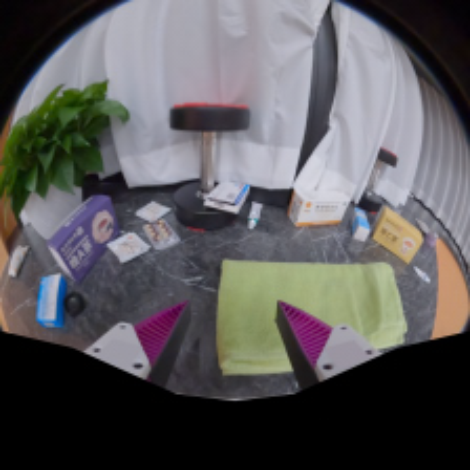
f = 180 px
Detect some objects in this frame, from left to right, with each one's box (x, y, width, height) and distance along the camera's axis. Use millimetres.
- white packet: [107, 233, 44, 29], 336 mm
- white packet: [136, 201, 34, 21], 436 mm
- black round object: [170, 105, 80, 27], 254 mm
- black round object: [174, 180, 63, 51], 376 mm
- green towel: [216, 260, 191, 116], 257 mm
- small white tube: [248, 201, 14, 28], 430 mm
- white and orange box: [287, 191, 63, 36], 427 mm
- blue box: [352, 208, 19, 33], 413 mm
- black round object: [359, 191, 25, 23], 570 mm

